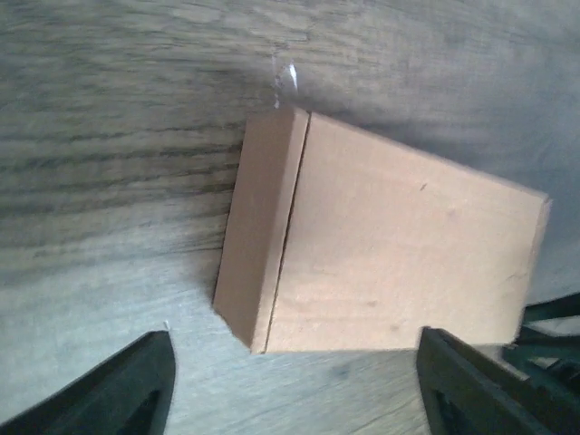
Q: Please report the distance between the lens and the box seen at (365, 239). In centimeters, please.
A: Estimated at 14.5 cm.
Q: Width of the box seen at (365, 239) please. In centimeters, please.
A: 8.9 cm wide.
